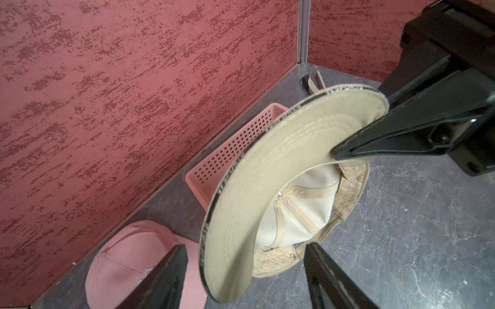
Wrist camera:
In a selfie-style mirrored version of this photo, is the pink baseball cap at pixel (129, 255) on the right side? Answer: Yes
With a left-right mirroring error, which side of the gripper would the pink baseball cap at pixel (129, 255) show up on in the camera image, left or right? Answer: Right
